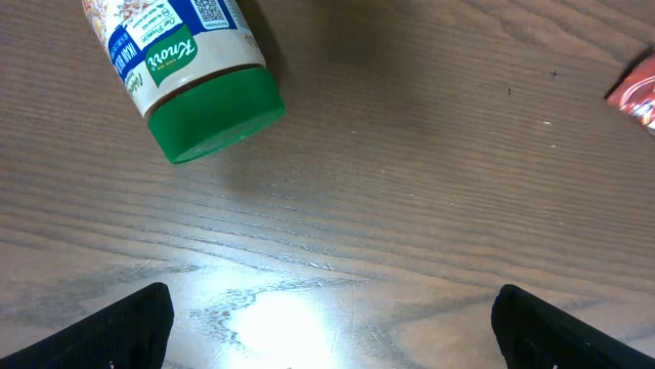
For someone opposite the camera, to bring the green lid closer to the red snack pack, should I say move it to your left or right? Left.
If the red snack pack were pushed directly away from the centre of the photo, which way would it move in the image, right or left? Right.
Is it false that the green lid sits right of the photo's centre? Yes.
